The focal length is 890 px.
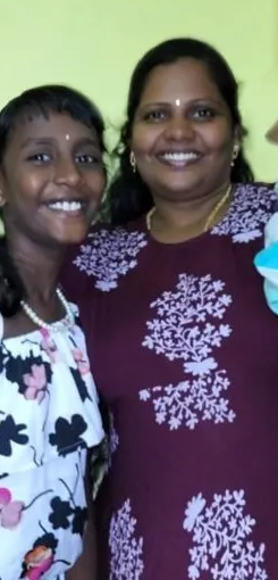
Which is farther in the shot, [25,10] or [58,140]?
[25,10]

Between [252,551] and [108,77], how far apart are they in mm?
1210

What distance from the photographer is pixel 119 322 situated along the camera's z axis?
4.26 feet

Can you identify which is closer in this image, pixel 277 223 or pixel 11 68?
pixel 277 223

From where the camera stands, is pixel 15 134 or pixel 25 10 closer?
pixel 15 134

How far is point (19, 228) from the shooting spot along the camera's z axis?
50.7 inches

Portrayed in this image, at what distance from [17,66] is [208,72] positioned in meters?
0.71

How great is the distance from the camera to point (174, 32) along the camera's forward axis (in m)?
2.03

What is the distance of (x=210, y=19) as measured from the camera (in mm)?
2047

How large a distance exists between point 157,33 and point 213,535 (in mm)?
1250

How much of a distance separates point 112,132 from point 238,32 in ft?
1.22

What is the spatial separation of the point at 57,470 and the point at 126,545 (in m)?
0.15

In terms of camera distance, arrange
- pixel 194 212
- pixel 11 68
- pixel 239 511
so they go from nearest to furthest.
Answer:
1. pixel 239 511
2. pixel 194 212
3. pixel 11 68

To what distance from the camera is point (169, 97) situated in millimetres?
1366

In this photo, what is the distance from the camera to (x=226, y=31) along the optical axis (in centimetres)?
205

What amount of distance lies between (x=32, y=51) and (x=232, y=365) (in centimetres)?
106

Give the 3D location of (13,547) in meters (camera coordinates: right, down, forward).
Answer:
(-0.17, 0.34, 1.17)

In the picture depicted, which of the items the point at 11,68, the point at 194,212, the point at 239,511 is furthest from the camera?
the point at 11,68

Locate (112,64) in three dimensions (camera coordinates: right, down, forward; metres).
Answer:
(-0.06, -0.51, 2.02)

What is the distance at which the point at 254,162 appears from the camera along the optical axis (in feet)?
6.82

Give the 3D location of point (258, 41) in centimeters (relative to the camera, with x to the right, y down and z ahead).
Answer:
(28, -57, 205)

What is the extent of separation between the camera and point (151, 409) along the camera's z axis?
1.24 metres

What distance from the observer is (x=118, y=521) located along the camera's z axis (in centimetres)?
127
